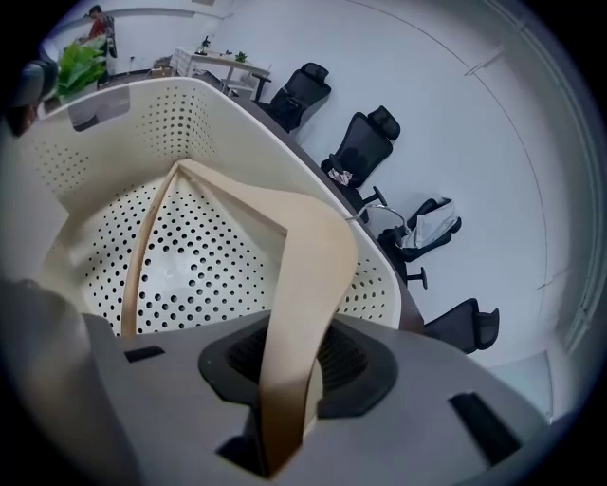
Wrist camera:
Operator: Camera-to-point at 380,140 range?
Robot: 104.5 cm.
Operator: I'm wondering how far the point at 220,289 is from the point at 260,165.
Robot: 15.1 cm.
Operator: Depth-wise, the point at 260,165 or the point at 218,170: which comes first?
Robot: The point at 260,165.
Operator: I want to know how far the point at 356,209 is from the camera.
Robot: 115.9 cm.
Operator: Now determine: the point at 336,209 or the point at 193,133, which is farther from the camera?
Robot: The point at 193,133.
